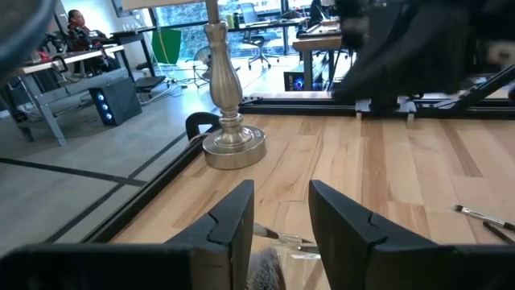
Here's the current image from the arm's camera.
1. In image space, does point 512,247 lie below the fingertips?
yes
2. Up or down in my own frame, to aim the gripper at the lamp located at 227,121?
down
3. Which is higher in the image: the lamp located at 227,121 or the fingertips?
the lamp located at 227,121
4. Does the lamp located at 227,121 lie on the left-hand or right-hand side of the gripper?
left
